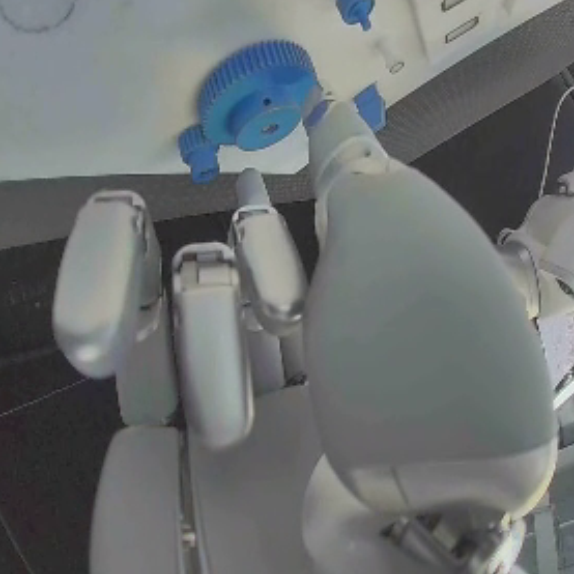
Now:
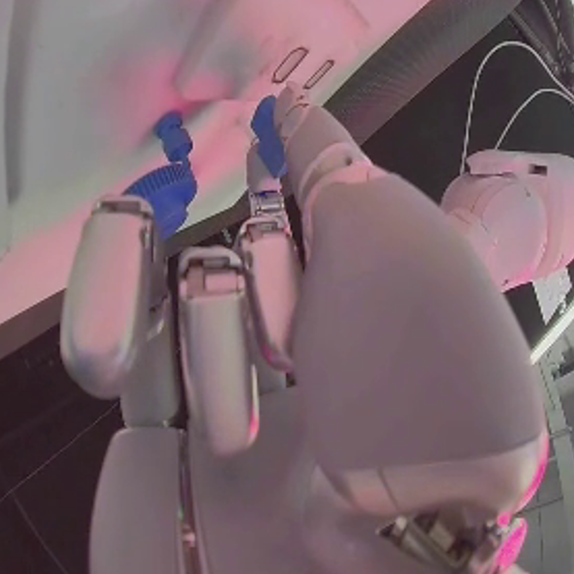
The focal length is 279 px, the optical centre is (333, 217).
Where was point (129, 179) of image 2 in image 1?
[263, 27]
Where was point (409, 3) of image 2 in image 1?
[534, 2]
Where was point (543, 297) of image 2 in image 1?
[552, 363]
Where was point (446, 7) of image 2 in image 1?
[543, 29]
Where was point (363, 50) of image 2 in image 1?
[485, 35]
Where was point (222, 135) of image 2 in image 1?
[356, 51]
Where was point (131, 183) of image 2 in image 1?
[260, 37]
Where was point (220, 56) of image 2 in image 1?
out of view
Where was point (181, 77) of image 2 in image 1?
out of view
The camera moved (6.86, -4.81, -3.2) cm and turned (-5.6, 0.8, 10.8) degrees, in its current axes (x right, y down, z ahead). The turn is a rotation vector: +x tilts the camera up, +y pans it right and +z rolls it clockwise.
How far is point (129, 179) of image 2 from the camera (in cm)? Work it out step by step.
Same point in image 1: (263, 27)
Lens distortion: too large to triangulate
Depth by eye ≈ 12.6 cm
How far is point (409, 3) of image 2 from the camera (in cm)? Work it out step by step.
Same point in image 1: (534, 2)
Lens distortion: too large to triangulate
Depth by eye ≈ 17.7 cm
